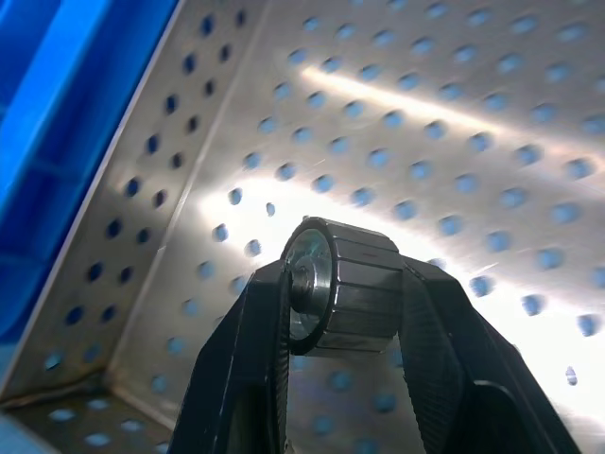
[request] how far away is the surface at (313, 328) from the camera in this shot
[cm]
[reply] 9.2cm.
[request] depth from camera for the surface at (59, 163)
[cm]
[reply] That's 11.1cm.
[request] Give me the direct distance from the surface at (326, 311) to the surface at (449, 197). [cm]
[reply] Just about 7.5cm.
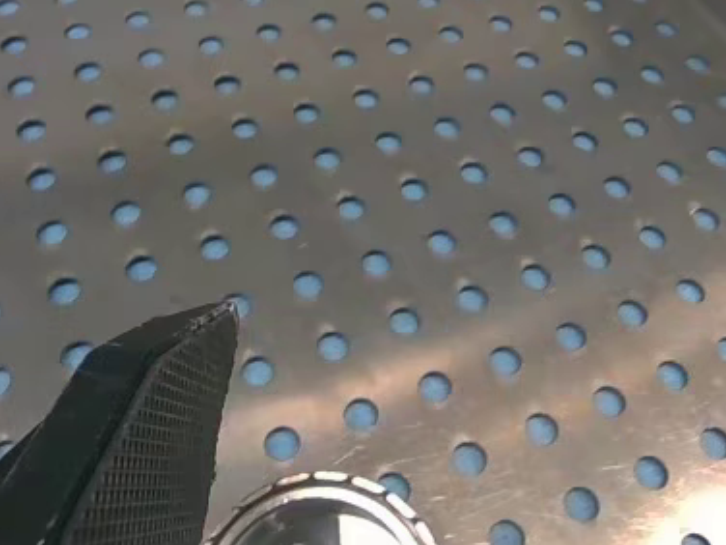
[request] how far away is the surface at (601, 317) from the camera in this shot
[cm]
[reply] 21.9cm.
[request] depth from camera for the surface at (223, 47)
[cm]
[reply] That's 26.2cm.
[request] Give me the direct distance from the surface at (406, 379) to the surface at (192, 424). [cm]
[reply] Just about 12.3cm.
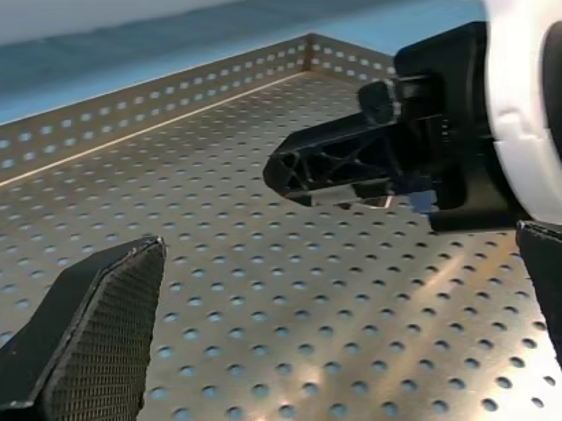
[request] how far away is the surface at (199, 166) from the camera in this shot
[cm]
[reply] 39.0cm.
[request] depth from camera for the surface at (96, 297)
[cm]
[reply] That's 7.6cm.
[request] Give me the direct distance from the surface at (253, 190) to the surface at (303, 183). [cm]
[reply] Just about 15.0cm.
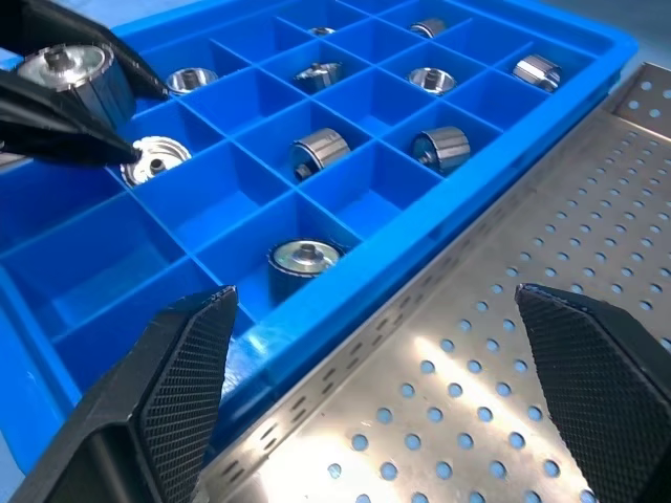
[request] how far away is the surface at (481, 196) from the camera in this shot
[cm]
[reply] 19.2cm.
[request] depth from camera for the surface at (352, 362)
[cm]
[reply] That's 17.7cm.
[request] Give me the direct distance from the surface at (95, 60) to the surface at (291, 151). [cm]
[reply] Just about 11.1cm.
